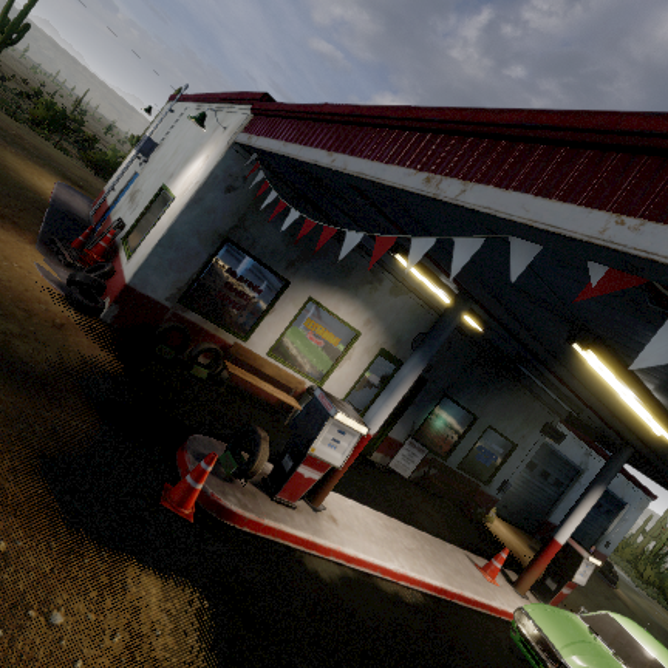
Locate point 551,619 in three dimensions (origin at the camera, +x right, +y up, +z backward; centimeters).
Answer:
(332, -430, -839)

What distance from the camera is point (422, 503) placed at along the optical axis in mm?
13239

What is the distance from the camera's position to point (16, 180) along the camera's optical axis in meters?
13.3

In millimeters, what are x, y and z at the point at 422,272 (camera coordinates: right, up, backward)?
(1614, 1170, -9076)

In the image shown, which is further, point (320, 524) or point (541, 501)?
point (541, 501)

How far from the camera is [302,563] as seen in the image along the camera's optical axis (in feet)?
21.6

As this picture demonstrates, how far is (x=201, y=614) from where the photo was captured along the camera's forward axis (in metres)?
4.72

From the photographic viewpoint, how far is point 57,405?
571 centimetres

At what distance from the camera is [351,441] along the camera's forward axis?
7083 mm

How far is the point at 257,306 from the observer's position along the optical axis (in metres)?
10.2

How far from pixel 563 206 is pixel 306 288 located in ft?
25.6

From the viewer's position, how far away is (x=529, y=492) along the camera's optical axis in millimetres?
19452

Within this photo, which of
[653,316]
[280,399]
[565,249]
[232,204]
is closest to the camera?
[565,249]

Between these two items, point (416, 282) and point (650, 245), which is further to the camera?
point (416, 282)

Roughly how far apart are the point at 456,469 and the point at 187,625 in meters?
11.8

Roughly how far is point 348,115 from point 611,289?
370cm

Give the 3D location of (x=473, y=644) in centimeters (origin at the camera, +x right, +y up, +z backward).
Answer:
(206, -455, -814)

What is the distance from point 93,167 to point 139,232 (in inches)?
920

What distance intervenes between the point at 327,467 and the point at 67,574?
144 inches

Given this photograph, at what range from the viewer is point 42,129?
28506 mm

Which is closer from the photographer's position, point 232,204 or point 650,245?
point 650,245

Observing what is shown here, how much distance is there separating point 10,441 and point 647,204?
542 cm

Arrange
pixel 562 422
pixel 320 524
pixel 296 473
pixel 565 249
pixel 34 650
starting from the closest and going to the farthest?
pixel 565 249 < pixel 34 650 < pixel 296 473 < pixel 320 524 < pixel 562 422
